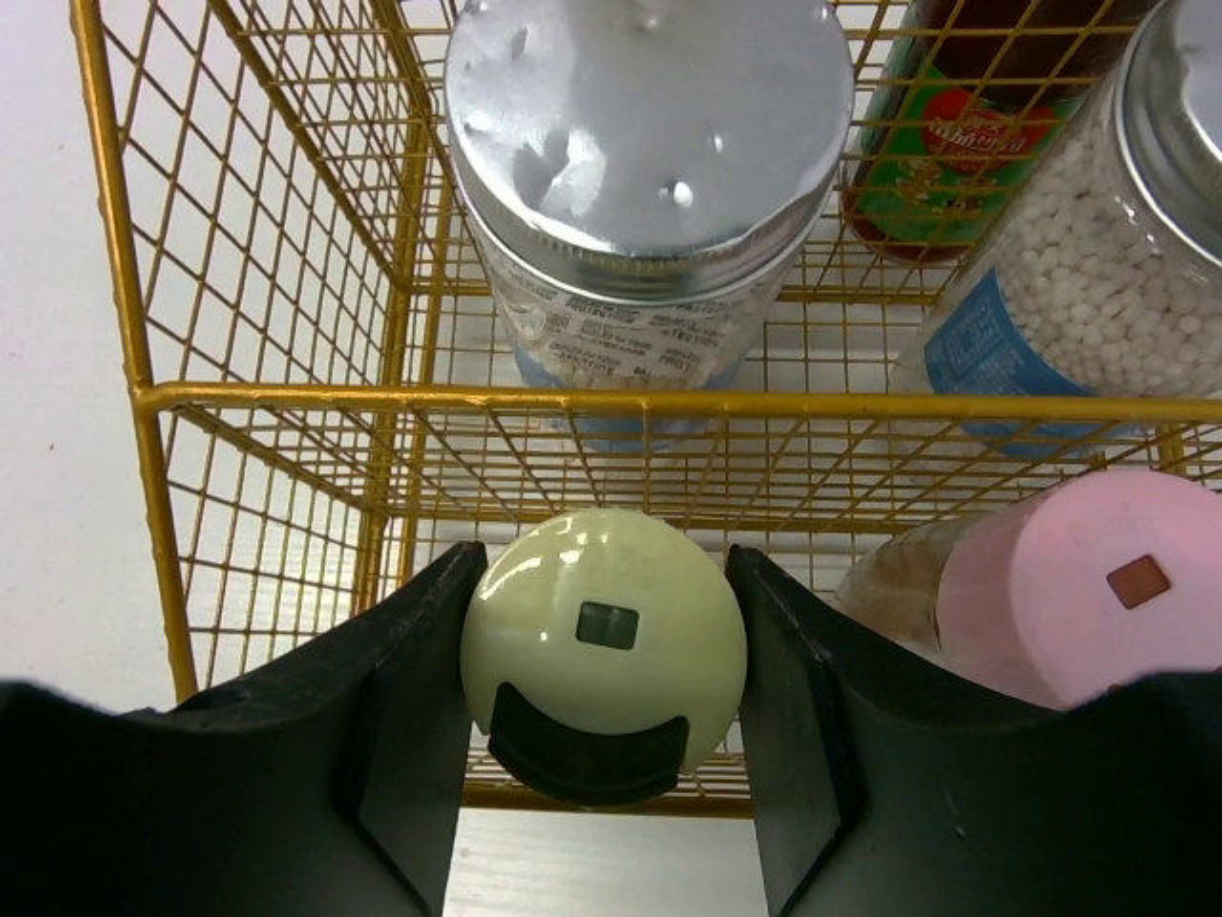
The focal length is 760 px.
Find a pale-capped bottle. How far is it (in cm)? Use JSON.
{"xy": [606, 660], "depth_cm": 10.4}
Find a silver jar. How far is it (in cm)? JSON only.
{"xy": [650, 115], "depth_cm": 9.8}
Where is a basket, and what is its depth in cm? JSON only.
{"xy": [266, 400], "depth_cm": 12.1}
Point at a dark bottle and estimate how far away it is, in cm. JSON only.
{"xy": [974, 134], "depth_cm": 18.2}
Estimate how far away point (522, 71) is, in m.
0.100
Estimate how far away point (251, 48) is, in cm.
14.7
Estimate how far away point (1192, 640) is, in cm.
11.8
